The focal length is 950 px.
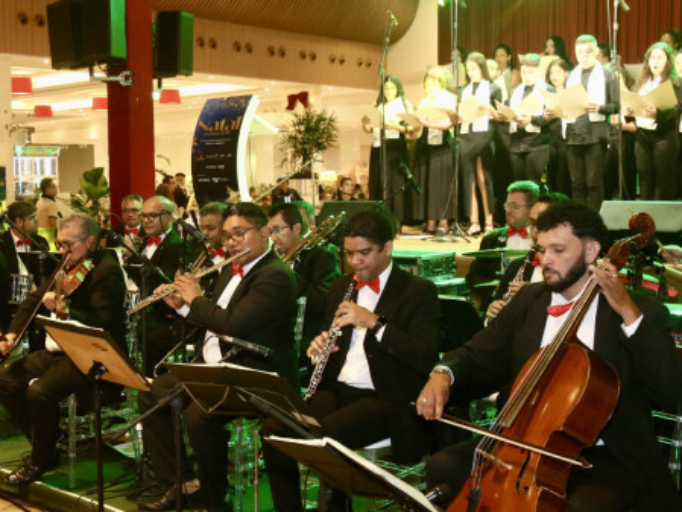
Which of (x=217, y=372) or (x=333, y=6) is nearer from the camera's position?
(x=217, y=372)

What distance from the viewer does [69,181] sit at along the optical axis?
20.8m

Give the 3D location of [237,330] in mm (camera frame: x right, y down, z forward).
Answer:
(-452, 325, 4103)

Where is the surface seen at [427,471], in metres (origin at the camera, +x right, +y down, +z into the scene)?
(0.29, 0.74, 3.27)

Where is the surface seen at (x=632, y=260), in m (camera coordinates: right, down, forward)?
(1.43, 0.03, 4.84)

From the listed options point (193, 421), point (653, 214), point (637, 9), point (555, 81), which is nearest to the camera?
point (193, 421)

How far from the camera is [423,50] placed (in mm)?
16621

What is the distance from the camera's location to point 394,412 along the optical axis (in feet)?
12.4

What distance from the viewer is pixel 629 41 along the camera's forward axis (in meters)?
13.6

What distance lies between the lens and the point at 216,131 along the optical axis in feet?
24.3

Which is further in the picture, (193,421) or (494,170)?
(494,170)

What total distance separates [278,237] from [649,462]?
2.59 m

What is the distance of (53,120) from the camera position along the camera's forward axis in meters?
25.4

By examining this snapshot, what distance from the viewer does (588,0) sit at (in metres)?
14.1

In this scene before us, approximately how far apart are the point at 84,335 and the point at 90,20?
4.20m

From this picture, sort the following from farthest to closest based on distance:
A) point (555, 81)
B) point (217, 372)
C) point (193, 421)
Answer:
point (555, 81) → point (193, 421) → point (217, 372)

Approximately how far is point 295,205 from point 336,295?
1.44 meters

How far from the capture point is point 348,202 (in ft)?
25.6

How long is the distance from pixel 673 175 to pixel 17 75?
11124 millimetres

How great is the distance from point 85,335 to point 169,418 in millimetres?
1044

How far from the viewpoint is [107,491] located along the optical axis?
4.68 m

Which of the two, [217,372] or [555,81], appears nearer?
[217,372]

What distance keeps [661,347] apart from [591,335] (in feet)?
0.74
